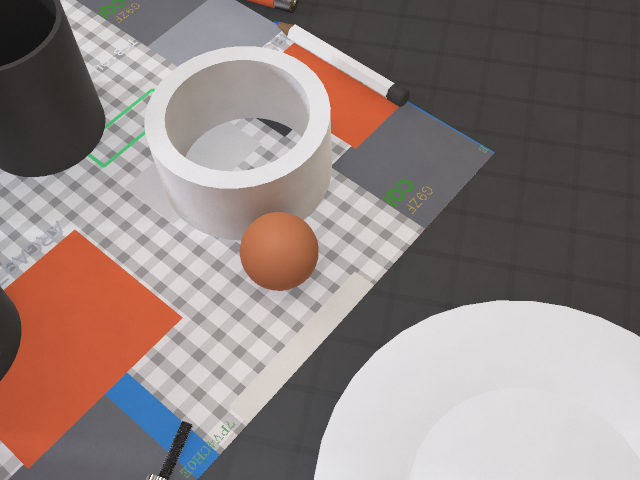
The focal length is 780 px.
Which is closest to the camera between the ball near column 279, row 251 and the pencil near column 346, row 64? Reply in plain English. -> From the camera's viewpoint, the closer of the ball near column 279, row 251 and the pencil near column 346, row 64 is the ball.
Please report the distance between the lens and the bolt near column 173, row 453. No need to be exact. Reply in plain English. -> The bolt near column 173, row 453 lies at roughly 35 cm from the camera.
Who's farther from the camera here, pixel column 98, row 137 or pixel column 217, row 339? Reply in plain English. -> Seen from the camera, of pixel column 98, row 137 and pixel column 217, row 339 the further one is pixel column 98, row 137.
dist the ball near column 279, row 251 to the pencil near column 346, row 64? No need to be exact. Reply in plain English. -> distance from the ball near column 279, row 251 to the pencil near column 346, row 64 is roughly 16 cm
